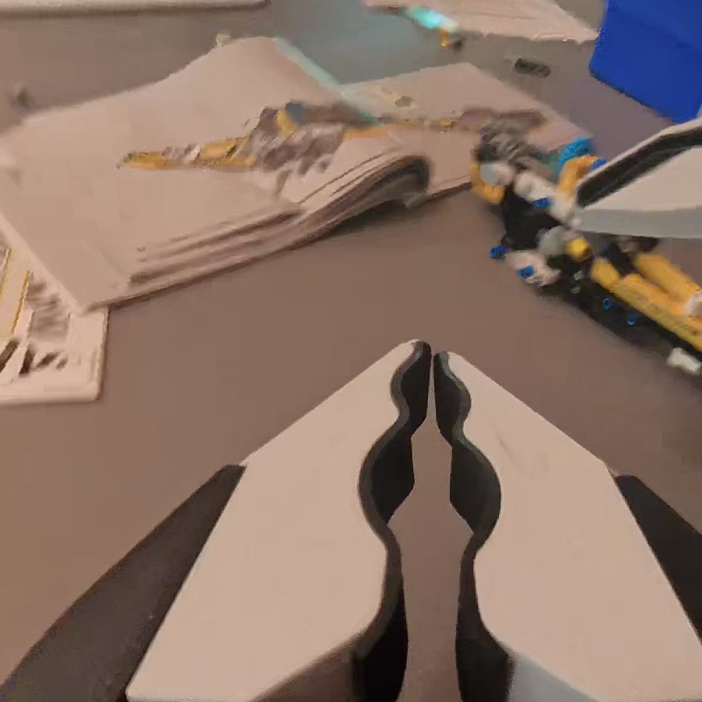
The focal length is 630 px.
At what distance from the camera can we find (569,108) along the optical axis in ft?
1.63

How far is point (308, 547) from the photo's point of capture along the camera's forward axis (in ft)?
0.27

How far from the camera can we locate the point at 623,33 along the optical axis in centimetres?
51.8

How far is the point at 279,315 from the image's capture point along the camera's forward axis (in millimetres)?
279

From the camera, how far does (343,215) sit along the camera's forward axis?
0.33 metres

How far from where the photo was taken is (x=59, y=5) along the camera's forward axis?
0.46 m

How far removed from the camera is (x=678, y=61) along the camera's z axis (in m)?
0.49

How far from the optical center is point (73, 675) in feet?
0.23

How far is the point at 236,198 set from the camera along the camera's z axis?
0.32 metres
